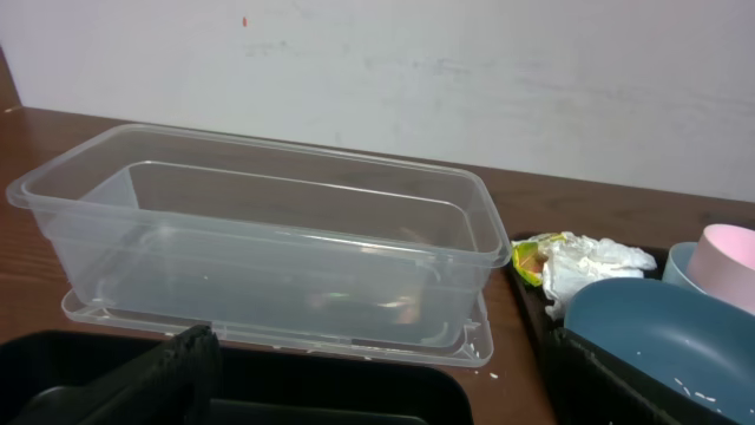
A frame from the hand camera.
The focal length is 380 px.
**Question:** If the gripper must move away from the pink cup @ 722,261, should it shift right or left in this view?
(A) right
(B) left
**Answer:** (B)

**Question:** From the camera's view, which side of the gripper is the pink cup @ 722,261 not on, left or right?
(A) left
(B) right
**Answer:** (A)

